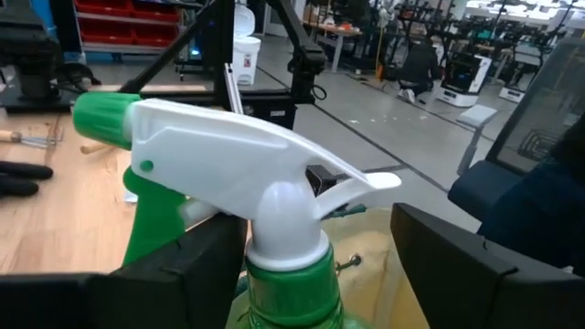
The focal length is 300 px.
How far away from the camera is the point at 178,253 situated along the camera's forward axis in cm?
6.9

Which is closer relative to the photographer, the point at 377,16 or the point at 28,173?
the point at 28,173

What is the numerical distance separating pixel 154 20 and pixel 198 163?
465.3cm

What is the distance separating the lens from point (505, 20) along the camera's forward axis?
4.657 meters

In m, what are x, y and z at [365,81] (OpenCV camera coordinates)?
(1.267, -1.545, 5.331)

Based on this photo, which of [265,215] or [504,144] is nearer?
[265,215]

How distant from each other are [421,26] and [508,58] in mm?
1532

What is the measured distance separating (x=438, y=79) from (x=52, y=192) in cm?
552.0

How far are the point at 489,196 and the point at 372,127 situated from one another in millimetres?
2298

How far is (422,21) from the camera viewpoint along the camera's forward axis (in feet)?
15.980

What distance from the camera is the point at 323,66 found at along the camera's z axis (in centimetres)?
83.7

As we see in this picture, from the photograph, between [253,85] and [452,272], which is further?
[253,85]

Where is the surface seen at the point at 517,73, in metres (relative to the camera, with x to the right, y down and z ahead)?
(3.731, -1.571, 4.898)

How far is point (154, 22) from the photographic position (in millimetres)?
3918

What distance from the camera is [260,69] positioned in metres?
4.644

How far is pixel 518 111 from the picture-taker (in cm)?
136.3

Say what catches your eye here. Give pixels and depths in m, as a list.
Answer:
- spray bottle (266, 219): 0.092 m

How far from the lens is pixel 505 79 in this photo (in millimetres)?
5048
